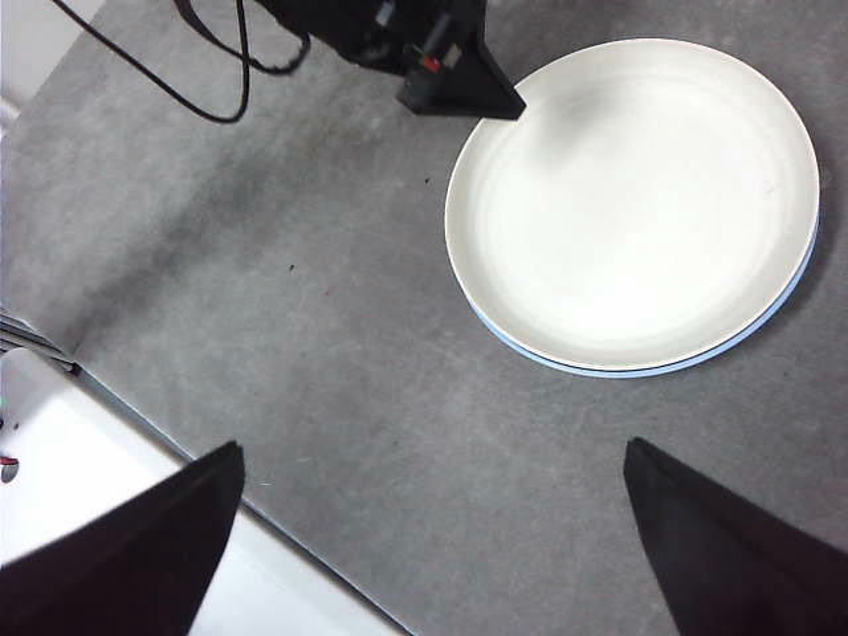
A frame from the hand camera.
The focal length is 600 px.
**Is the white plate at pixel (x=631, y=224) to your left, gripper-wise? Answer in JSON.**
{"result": false}

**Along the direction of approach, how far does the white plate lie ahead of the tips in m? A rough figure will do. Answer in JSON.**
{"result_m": 0.26}

